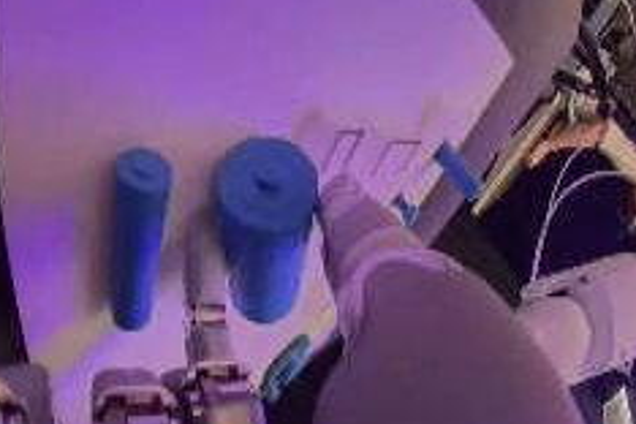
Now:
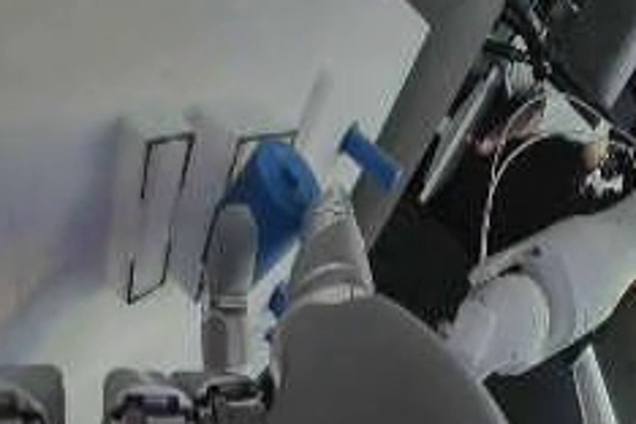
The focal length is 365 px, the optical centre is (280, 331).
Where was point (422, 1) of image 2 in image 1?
[514, 41]
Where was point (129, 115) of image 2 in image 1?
[323, 109]
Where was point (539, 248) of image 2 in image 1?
[587, 277]
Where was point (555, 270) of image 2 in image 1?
[600, 301]
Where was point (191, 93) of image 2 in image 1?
[359, 101]
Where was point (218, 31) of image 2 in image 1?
[386, 59]
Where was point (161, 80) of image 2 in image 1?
[347, 88]
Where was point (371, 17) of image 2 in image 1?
[477, 55]
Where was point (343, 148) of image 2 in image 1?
[436, 157]
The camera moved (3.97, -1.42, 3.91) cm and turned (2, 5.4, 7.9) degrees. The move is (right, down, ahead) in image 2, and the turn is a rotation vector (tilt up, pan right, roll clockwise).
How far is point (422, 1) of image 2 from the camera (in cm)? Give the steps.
Same point in image 1: (514, 41)
Lens distortion: too large to triangulate
Estimated depth ≈ 21.5 cm
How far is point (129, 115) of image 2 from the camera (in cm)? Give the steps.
Same point in image 1: (323, 109)
Lens distortion: too large to triangulate
Estimated depth ≈ 9.6 cm
